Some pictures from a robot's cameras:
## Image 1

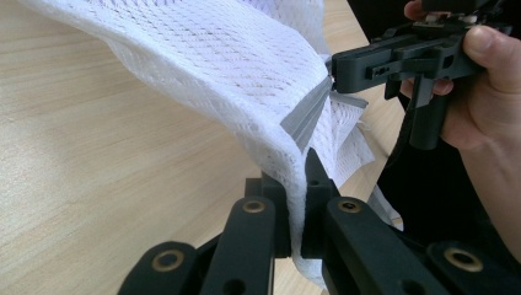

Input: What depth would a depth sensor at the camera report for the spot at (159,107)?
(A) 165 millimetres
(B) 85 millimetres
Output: A
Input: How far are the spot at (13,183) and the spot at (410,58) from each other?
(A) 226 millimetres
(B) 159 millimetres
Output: A
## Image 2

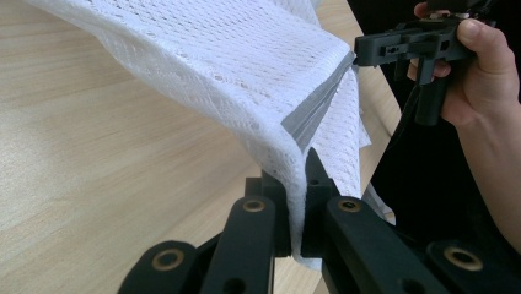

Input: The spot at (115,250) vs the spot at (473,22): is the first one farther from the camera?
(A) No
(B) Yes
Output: A
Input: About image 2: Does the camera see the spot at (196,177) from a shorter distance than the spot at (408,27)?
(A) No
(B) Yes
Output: B
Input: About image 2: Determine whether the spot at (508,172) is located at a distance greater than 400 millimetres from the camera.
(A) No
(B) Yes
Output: A
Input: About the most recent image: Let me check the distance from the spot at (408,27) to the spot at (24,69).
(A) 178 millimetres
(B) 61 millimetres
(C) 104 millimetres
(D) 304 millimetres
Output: D
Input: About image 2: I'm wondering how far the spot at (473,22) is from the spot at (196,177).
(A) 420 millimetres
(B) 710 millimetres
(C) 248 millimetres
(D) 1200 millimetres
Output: C
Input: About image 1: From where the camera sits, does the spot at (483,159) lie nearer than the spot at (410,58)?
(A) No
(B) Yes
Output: A
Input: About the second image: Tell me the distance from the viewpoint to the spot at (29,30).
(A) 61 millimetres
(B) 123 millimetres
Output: B
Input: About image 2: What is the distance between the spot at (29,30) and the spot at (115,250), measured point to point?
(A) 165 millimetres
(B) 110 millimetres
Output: B
